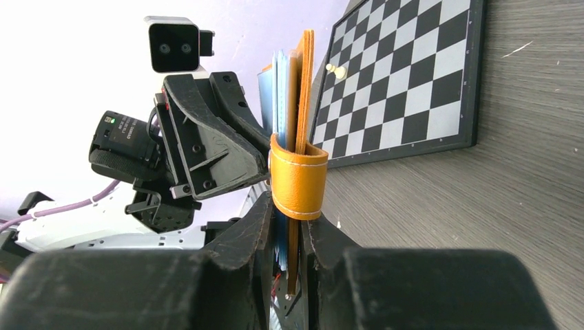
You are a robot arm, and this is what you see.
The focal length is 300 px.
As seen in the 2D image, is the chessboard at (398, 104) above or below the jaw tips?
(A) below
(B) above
(B)

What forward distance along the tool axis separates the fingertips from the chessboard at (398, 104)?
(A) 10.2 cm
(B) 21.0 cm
(B)

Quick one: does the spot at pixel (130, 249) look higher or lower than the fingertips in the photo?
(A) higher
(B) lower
(B)

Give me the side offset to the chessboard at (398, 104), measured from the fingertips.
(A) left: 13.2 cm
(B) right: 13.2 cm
(B)

